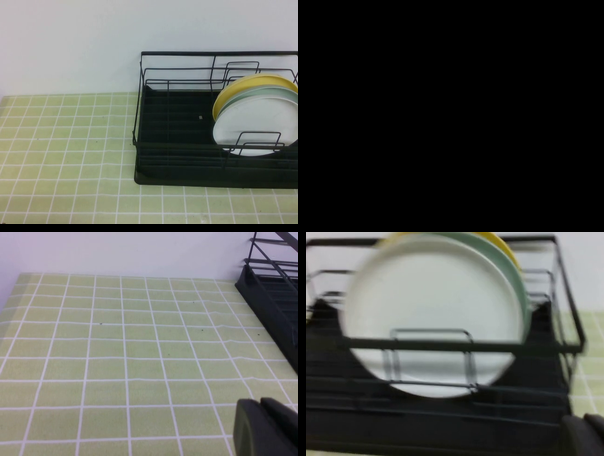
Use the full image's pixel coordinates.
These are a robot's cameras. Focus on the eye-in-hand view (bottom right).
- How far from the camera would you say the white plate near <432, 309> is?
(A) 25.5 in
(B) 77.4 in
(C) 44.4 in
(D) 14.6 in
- D
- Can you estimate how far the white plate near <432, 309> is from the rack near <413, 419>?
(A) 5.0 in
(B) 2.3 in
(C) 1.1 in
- A
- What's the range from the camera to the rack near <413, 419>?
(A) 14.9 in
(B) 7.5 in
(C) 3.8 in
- A
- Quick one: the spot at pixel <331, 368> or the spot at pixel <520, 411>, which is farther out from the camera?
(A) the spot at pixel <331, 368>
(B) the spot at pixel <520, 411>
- A
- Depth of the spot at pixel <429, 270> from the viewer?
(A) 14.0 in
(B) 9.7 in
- A
